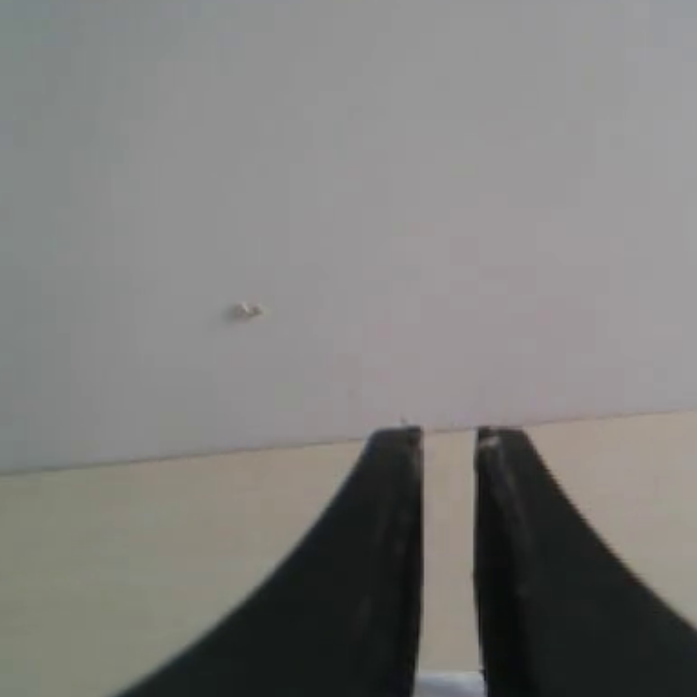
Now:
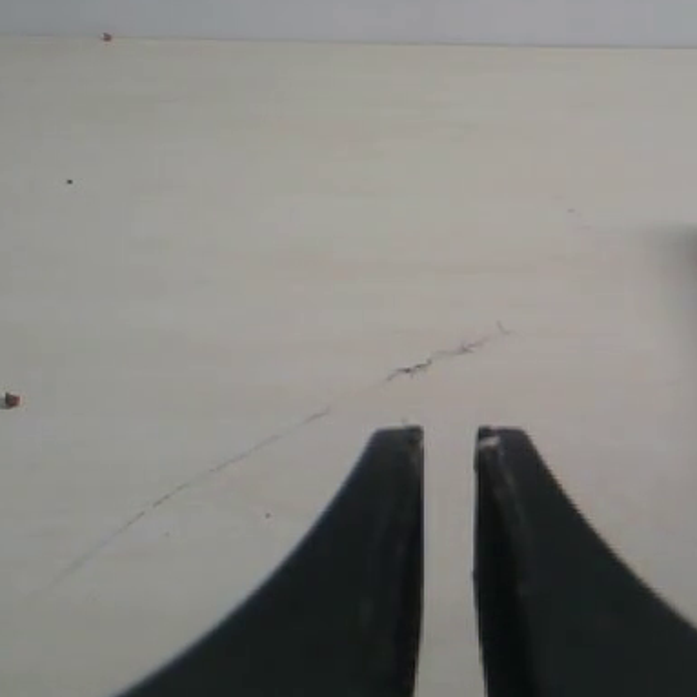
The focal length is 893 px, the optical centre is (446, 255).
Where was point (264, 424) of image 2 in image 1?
out of view
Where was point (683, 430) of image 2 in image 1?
out of view
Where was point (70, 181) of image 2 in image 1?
out of view
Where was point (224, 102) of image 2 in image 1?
out of view
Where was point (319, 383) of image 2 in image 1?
out of view
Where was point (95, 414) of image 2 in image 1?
out of view
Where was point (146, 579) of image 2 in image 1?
out of view
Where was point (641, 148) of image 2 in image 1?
hidden
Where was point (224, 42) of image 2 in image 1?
out of view
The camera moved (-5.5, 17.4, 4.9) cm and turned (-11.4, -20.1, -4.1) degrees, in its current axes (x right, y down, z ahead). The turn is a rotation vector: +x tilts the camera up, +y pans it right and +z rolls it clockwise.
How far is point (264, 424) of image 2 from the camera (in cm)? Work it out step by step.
In image 1: out of view, so can't triangulate
Estimated depth ≈ 35.4 cm
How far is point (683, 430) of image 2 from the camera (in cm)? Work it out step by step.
In image 1: out of view, so can't triangulate
Estimated depth ≈ 35.8 cm
